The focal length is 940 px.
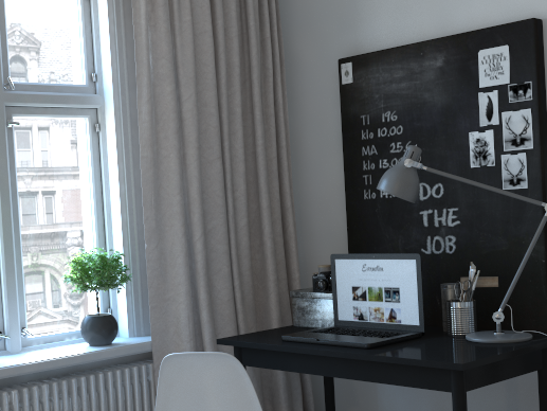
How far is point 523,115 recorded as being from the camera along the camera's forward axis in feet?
11.7

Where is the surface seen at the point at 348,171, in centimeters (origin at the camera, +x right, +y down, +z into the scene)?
(33, -15, 419)

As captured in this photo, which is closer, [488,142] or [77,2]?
[488,142]

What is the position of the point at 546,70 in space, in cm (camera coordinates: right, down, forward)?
(100, -50, 357)

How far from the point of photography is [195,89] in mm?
3956

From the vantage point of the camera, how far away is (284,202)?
171 inches

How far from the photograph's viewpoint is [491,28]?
366 cm

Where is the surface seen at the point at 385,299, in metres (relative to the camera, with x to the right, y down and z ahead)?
(0.43, 0.36, 3.65)

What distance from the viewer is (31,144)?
12.6 feet

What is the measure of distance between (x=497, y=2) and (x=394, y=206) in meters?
0.91

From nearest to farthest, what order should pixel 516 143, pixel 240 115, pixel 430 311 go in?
pixel 516 143 < pixel 430 311 < pixel 240 115

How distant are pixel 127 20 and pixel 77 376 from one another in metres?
1.53

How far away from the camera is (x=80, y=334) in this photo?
3944 millimetres

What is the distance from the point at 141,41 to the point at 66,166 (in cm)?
62

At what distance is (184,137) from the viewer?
3.94 meters

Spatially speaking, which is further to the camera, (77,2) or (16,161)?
(77,2)

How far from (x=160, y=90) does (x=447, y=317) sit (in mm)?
1474

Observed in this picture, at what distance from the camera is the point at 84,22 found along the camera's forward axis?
4.03m

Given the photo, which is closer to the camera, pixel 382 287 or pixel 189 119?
pixel 382 287

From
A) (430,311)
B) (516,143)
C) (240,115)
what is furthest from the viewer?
(240,115)

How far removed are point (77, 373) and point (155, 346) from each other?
33 centimetres

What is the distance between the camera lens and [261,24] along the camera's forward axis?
434 centimetres

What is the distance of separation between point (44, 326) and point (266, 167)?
120 cm
